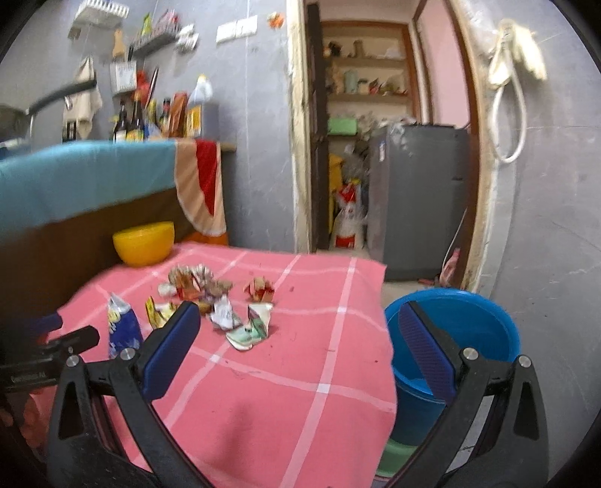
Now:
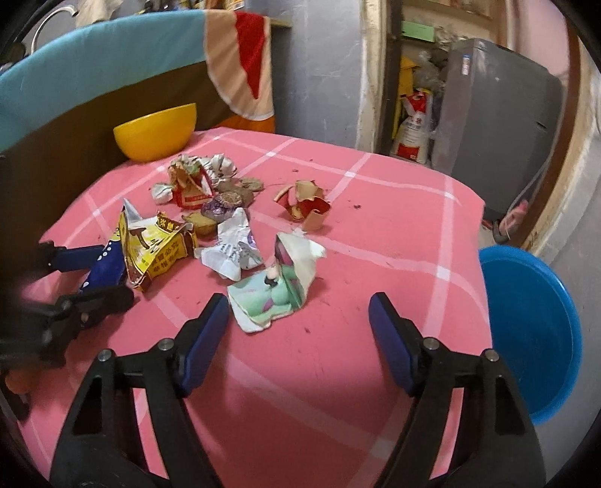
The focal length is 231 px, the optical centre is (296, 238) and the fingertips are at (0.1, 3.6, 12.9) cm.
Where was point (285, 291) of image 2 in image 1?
[256, 332]
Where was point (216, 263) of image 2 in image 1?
[219, 320]
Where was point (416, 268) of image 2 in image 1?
[325, 310]
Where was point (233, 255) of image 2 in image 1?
[228, 315]
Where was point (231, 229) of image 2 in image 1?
[221, 307]
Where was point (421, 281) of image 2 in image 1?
[329, 315]
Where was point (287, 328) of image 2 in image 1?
[261, 347]
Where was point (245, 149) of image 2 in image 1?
[213, 260]
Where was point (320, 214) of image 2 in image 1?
[270, 293]
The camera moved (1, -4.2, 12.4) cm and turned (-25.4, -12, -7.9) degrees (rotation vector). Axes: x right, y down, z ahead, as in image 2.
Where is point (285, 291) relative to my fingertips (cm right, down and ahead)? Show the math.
Match in image 1: (256, 332)
Lens distortion: too large to triangulate
Depth by eye ≈ 12.4 cm
Right of the camera = (x - centre x) * depth / focal length = (285 - 296) * 12.4 / 231 = -0.6 cm
Down from the camera = (y - centre y) * depth / focal length = (291 - 238) * 12.4 / 231 = 2.8 cm
From the fingertips = (right, down, depth) - fingertips = (-0.6, 2.8, 12.4) - (0.1, 3.6, 12.9) = (-0.7, -0.8, -0.5) cm
Would the fingertips close on that exact spot? yes
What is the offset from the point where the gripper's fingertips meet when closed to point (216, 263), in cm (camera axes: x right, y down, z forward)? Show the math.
Match in image 1: (219, 320)
Lens distortion: too large to triangulate
Depth by eye ≈ 12.2 cm
Right of the camera ≈ -4.4 cm
Down from the camera ≈ 1.4 cm
From the fingertips = (right, down, depth) - fingertips = (-4.4, 1.4, 12.2) - (0.1, 3.6, 12.9) = (-4.5, -2.2, -0.7) cm
Would the fingertips close on that exact spot? no
